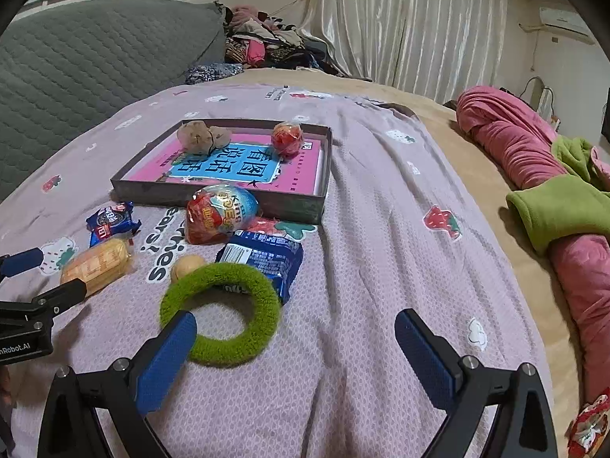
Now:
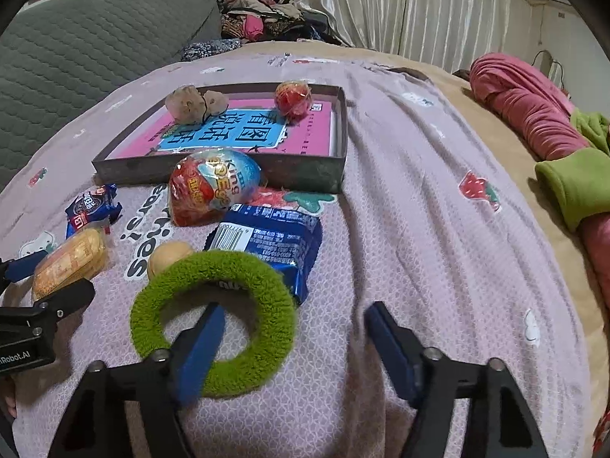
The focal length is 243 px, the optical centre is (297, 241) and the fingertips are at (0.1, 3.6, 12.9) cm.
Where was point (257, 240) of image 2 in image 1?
[254, 257]
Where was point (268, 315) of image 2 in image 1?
[261, 305]
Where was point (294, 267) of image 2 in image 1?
[280, 277]
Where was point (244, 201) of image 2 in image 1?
[244, 227]
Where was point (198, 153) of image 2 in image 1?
[210, 187]
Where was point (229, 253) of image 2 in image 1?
[236, 264]
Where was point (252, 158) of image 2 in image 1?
[252, 193]
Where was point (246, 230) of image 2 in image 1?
[247, 250]
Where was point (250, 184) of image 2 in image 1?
[250, 214]
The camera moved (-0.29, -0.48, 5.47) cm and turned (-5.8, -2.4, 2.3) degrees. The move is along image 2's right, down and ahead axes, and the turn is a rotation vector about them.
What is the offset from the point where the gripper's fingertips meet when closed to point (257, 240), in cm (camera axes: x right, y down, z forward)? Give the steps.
In image 1: (254, 257)
Lens distortion: small
Corrected for the turn = (254, 257) rotated by (5.8, 2.4, -2.3) degrees = (265, 234)
Disparity in x = 265 - 257 = 8 px, too small to triangulate
Depth ≈ 13.7 cm
Right of the camera = (x - centre x) * depth / focal length = (257 - 297) * 13.7 / 243 = -2.3 cm
Down from the camera = (y - centre y) * depth / focal length = (240 - 241) * 13.7 / 243 = -0.1 cm
From the fingertips = (right, down, depth) - fingertips = (-2.3, -0.1, 13.7) - (0.1, 3.6, 12.9) = (-2.4, -3.7, 0.8) cm
Would closing now pinch that exact spot? no
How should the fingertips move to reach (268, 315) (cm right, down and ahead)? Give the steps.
In image 1: (261, 305)
Lens distortion: small
Corrected for the turn = (261, 305) rotated by (5.8, 2.4, -2.3) degrees = (274, 280)
Disparity in y = 280 - 315 = -35 px
Pixels from centre = 280 - 241 = 39 px
Depth = (focal length * move down - pixels from centre * move ahead) / disparity = (243 * (-0.48) - 39 * 5.47) / (-35) = (-116.64 - 213.33) / (-35) = -329.97 / (-35) = 9.4 cm
Right of the camera = (x - centre x) * depth / focal length = (268 - 297) * 9.4 / 243 = -1.1 cm
Down from the camera = (y - centre y) * depth / focal length = (315 - 241) * 9.4 / 243 = 2.9 cm
From the fingertips = (right, down, depth) - fingertips = (-1.1, 2.9, 9.4) - (0.1, 3.6, 12.9) = (-1.2, -0.7, -3.5) cm
Would closing now pinch that exact spot? maybe
